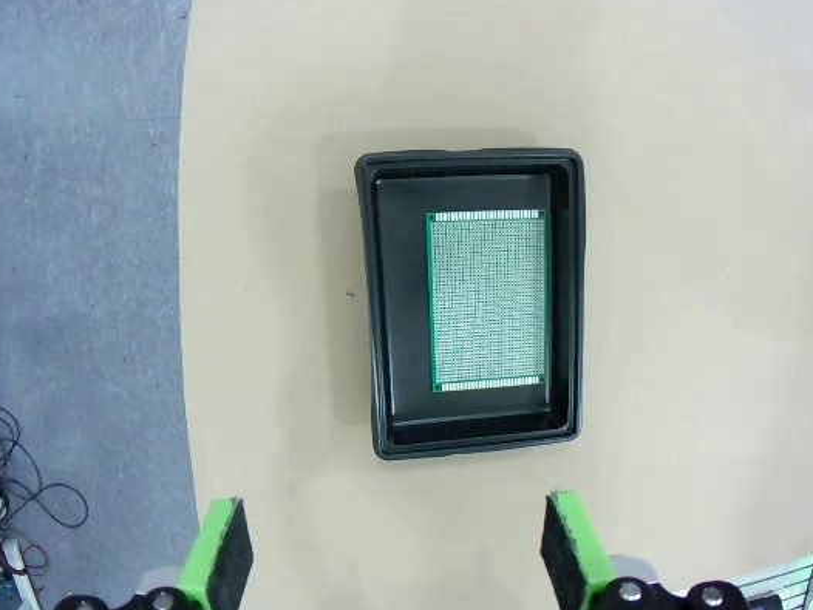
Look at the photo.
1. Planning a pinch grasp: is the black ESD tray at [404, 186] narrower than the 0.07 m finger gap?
no
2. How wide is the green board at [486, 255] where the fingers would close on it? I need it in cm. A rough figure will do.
Best guess: 8 cm.
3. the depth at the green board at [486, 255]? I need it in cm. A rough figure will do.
Maybe 35 cm.
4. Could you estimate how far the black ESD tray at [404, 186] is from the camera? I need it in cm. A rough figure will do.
34 cm, roughly.
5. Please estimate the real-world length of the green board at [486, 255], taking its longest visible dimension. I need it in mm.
Probably 119 mm.
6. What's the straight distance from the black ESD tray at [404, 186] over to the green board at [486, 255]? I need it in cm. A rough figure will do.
I'd say 7 cm.
